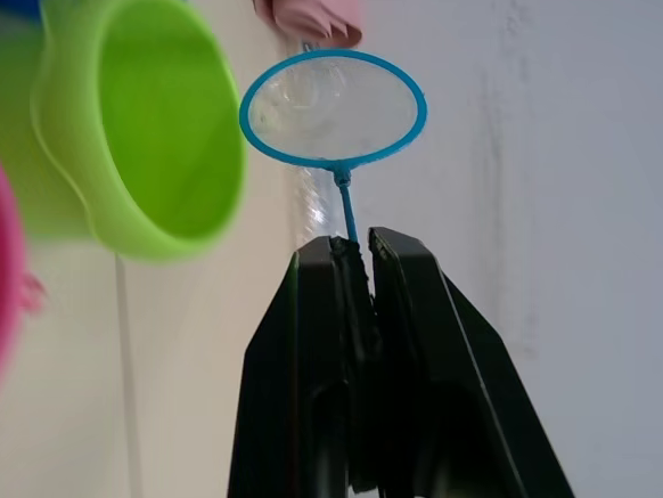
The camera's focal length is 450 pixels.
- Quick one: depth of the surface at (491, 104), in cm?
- It's roughly 62.1 centimeters from the lens.
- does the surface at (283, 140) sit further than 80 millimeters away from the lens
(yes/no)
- Yes
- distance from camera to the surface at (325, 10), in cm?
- Somewhere near 51.1 centimeters.
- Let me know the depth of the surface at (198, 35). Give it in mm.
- Roughly 197 millimeters from the viewpoint.
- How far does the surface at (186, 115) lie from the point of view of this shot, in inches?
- Approximately 8.4 inches.
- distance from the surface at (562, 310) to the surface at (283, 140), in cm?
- I'd say 54.5 centimeters.
